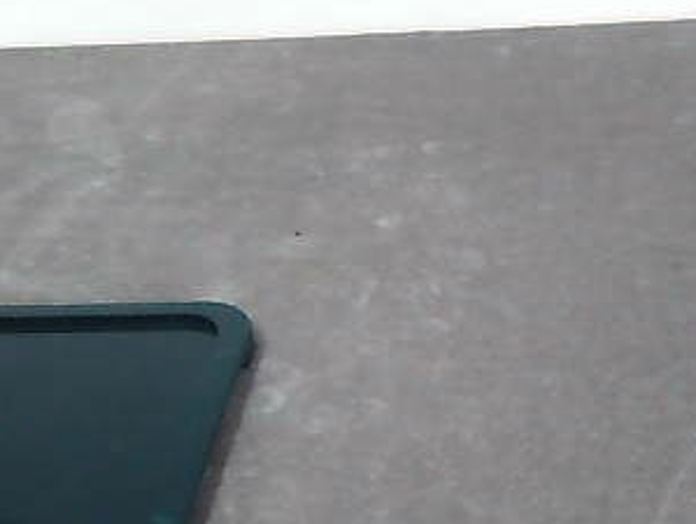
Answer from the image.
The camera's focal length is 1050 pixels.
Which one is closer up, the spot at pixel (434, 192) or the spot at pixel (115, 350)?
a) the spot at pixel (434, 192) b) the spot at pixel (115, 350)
b
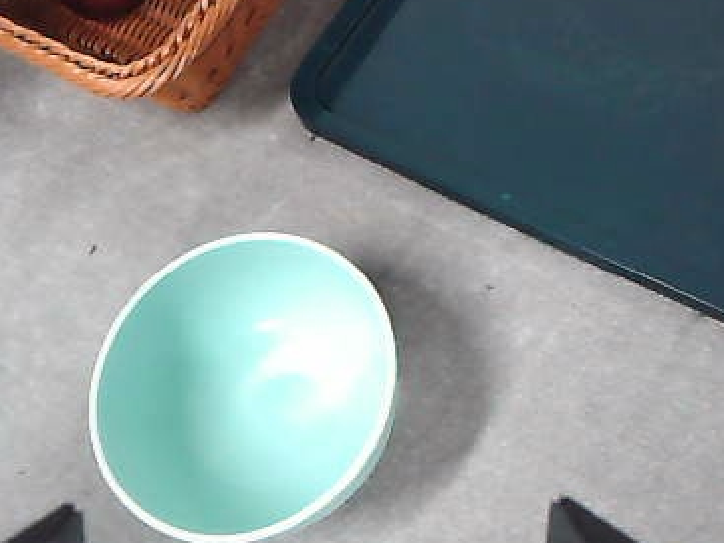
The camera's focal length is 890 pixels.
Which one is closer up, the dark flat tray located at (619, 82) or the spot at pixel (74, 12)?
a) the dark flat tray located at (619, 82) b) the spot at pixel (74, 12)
a
